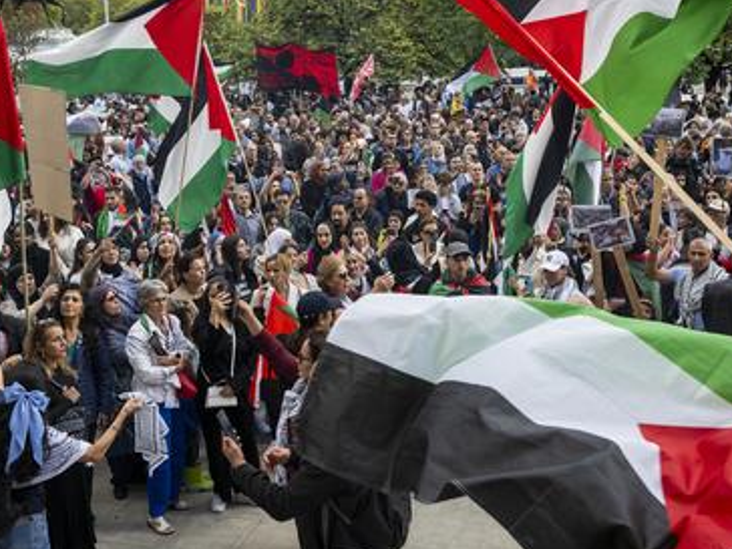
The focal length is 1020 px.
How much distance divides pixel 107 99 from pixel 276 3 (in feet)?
26.8

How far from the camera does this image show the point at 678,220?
10.5 meters

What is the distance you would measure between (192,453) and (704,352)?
536 centimetres

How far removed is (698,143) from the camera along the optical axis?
61.0 ft

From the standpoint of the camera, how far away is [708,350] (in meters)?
2.92

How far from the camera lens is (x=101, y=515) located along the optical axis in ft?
23.8

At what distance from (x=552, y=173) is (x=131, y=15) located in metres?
3.67

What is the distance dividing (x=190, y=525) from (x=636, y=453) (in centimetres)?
487

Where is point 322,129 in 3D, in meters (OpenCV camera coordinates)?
(-1.01, -3.37, 23.72)

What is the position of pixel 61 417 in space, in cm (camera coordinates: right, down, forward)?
(-164, 77, 550)

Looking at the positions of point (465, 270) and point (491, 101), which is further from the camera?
point (491, 101)

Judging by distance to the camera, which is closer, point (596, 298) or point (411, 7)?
point (596, 298)

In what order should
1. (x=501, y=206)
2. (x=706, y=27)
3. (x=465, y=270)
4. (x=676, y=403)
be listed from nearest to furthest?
1. (x=676, y=403)
2. (x=706, y=27)
3. (x=465, y=270)
4. (x=501, y=206)

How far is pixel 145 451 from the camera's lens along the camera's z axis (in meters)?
6.73

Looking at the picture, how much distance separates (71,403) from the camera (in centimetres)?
553

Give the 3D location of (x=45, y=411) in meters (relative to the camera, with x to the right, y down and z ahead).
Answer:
(-1.67, 0.71, 5.30)

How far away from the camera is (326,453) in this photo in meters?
3.23

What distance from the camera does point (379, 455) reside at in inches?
126

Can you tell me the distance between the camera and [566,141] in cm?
659

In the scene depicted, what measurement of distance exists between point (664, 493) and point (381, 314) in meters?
1.04

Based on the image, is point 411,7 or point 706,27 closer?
point 706,27

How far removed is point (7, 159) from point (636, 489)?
195 inches

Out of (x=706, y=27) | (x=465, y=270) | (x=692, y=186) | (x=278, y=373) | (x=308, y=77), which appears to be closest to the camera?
(x=706, y=27)
